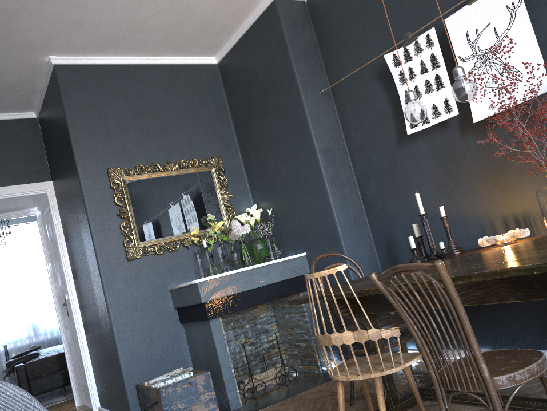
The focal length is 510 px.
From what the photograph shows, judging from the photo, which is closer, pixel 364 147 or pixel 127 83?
pixel 364 147

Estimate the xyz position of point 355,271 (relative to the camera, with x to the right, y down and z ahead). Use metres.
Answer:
(0.53, 0.43, 3.31)

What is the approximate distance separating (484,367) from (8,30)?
12.0ft

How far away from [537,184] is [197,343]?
2628mm

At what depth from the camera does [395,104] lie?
3546mm

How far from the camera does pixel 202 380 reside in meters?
3.51

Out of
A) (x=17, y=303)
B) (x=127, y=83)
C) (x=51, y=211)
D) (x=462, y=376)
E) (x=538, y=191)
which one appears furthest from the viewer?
(x=17, y=303)

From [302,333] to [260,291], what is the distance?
0.60 meters

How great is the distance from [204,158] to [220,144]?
0.22 m

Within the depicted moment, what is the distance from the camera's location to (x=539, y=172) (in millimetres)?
2775

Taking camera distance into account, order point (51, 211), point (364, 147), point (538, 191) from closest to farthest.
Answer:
point (538, 191)
point (364, 147)
point (51, 211)

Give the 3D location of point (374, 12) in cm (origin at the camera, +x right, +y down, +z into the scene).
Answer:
(71, -135, 358)

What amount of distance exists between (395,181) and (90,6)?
2.49 m

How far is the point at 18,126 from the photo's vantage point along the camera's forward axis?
194 inches

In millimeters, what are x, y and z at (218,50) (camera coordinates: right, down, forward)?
(-514, -1448, 4762)

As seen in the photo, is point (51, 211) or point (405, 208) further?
point (51, 211)

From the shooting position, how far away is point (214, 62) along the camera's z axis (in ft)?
16.0

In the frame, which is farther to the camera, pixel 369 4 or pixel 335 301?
pixel 369 4

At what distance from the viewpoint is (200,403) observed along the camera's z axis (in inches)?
136

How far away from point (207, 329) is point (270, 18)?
8.17 feet

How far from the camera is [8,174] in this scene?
479 cm

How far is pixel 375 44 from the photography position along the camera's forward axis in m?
3.62

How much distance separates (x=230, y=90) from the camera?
480 cm
